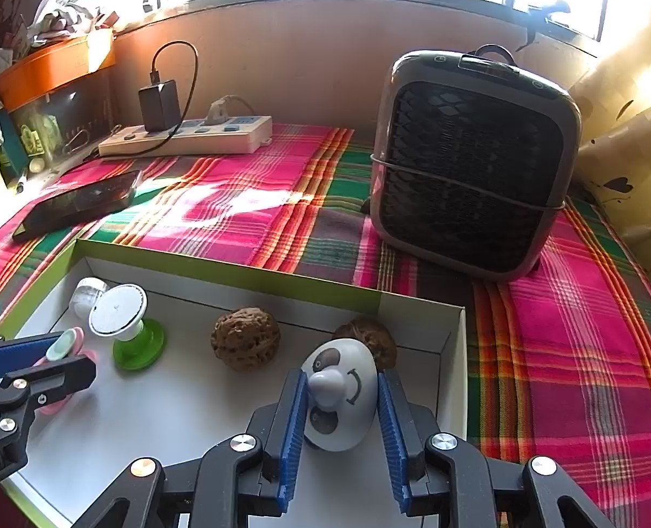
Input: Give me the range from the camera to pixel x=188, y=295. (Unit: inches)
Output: 6.9 inches.
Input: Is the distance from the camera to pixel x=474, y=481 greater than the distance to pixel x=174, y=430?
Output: No.
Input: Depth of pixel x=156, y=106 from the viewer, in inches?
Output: 14.0 inches.
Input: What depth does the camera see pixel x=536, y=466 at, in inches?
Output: 2.2 inches.
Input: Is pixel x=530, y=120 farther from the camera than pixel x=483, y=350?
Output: No.
